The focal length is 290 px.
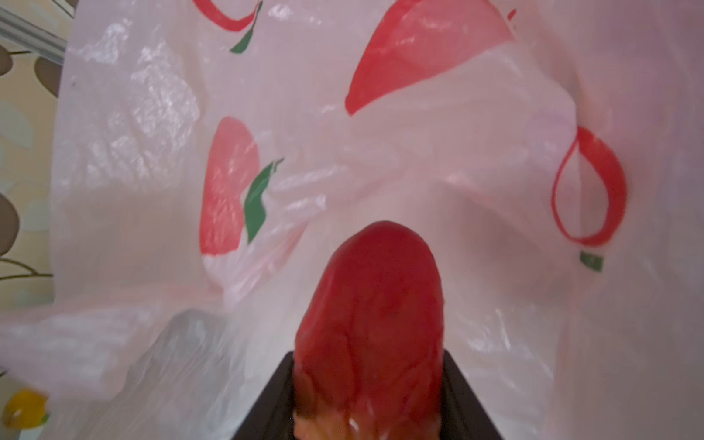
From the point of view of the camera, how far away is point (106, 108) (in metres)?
0.154

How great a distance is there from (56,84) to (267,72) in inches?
29.57

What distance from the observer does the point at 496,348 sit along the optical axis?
0.150m

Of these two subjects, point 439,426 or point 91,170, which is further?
point 91,170

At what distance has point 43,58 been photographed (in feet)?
1.927

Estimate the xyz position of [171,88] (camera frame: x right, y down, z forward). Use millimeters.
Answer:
(-92, -64, 151)

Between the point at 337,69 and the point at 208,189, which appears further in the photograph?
the point at 208,189

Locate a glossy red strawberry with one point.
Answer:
[370,307]

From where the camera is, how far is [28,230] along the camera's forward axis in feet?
1.856

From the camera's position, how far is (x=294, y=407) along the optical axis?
0.274ft

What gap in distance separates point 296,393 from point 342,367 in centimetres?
1.5

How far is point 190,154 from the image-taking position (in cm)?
15.7

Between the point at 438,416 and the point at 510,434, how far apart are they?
0.098 metres

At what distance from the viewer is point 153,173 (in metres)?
0.162

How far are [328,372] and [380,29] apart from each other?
0.111 metres

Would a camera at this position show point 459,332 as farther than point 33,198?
No

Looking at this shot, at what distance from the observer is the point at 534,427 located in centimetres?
13.9

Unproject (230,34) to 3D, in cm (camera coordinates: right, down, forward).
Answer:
(-5.8, -8.4, 13.8)
